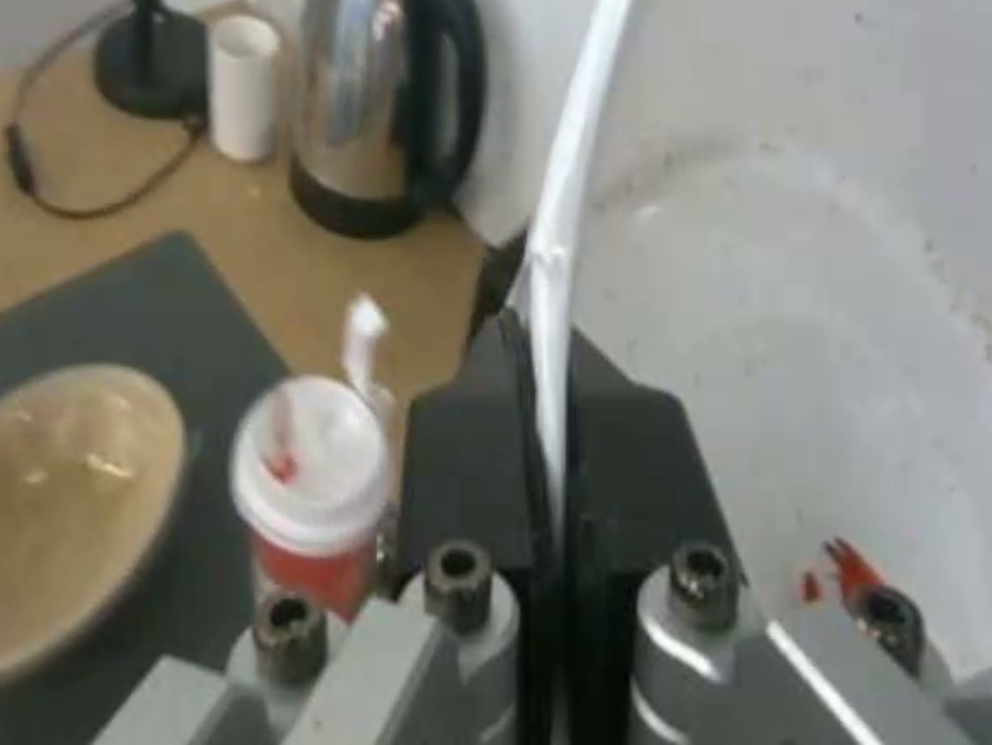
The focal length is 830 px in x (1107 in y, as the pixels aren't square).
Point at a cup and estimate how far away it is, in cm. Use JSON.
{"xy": [246, 45], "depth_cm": 83.6}
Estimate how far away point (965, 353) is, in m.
0.202
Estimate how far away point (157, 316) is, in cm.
75.3
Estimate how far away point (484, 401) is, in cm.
11.6
